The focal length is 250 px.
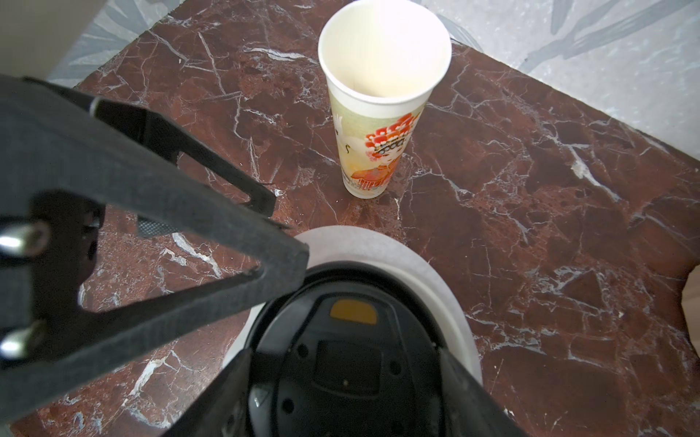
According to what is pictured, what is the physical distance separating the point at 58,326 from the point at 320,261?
84 mm

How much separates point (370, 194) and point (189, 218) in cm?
25.3

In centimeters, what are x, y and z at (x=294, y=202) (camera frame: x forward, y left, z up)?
(31.6, 6.1, 2.1)

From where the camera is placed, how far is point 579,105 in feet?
1.154

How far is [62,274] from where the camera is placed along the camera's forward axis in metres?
0.061

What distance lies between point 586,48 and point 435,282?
43.7cm

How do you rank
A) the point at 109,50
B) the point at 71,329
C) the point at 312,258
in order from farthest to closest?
the point at 109,50
the point at 312,258
the point at 71,329

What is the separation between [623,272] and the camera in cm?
28.0

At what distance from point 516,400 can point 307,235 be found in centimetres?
27.7

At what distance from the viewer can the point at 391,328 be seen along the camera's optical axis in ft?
0.296

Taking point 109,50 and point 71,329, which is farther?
point 109,50

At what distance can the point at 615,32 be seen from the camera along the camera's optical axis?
0.308 m

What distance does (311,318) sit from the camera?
92mm

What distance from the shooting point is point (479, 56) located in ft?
1.263

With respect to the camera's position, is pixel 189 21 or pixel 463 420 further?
pixel 189 21

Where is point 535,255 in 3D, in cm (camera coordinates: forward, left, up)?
(28.8, -22.8, -3.8)

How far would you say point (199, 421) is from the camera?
6.3cm

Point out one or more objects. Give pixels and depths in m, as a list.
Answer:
- black lid [341,359]: 0.088 m
